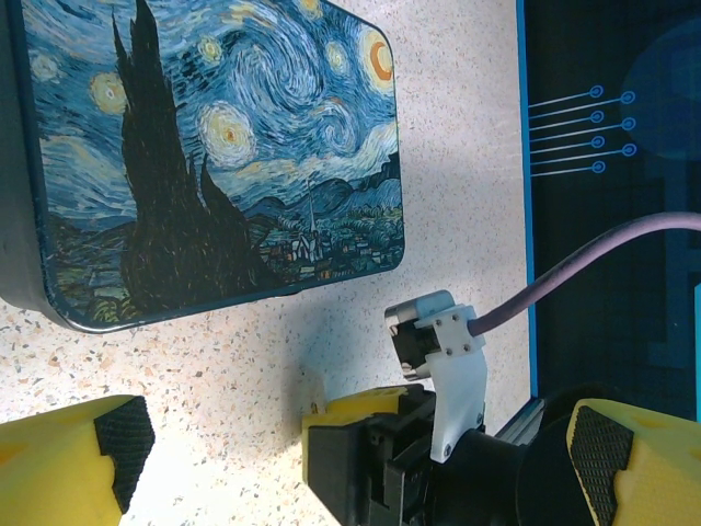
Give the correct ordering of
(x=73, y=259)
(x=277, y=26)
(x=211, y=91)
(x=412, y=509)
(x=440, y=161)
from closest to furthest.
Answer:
1. (x=73, y=259)
2. (x=211, y=91)
3. (x=277, y=26)
4. (x=412, y=509)
5. (x=440, y=161)

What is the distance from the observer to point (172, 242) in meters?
0.14

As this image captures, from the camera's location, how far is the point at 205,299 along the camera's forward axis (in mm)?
145

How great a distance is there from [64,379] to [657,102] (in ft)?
2.40

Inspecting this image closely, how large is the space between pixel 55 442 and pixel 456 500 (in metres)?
0.18

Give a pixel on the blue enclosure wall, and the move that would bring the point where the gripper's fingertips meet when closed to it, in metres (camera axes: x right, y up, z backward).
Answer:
(608, 164), offset (0.381, 0.178, -0.532)

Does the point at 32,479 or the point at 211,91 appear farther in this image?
the point at 211,91

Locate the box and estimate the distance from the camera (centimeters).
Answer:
(208, 153), 14.7 centimeters

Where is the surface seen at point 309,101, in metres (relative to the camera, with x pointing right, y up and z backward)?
(-0.018, 0.070, -0.184)

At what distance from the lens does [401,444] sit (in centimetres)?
21.4

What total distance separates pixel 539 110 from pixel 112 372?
0.71 meters

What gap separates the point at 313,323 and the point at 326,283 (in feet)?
0.34

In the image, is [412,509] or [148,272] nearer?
[148,272]

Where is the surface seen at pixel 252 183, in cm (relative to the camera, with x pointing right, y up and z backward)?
(-3.7, 3.0, -16.1)

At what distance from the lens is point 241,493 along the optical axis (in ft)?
0.80

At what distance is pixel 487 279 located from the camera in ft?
1.73

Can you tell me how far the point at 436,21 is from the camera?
0.43 meters

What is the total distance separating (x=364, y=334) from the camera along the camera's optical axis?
1.092 feet

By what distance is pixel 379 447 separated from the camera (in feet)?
0.71
